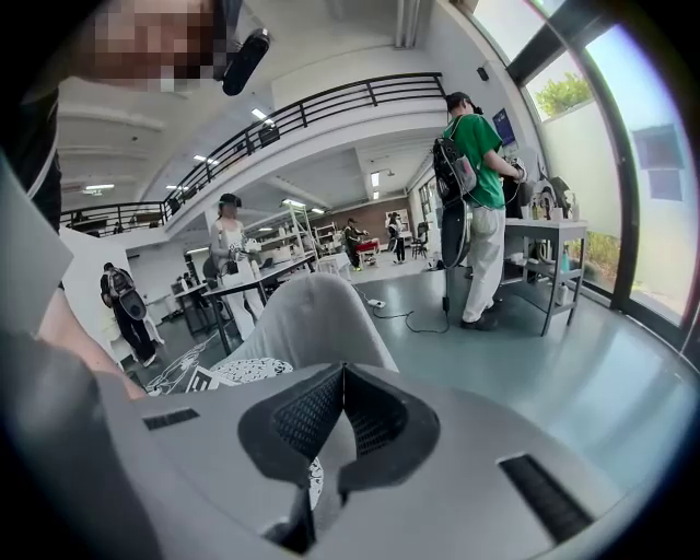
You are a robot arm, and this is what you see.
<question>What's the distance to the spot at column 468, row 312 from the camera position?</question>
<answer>about 1.13 m</answer>
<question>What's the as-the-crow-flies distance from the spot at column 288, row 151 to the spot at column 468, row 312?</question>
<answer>about 3.33 m</answer>
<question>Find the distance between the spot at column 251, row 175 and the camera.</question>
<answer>about 2.49 m</answer>
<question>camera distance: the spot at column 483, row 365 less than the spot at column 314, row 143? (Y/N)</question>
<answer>Y</answer>
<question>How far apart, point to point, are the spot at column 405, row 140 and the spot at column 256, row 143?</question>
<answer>about 3.10 m</answer>
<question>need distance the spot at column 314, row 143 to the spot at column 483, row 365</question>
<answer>about 3.36 m</answer>
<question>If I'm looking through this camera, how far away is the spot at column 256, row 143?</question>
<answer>about 2.64 m</answer>
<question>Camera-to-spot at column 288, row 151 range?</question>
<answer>about 2.26 m</answer>
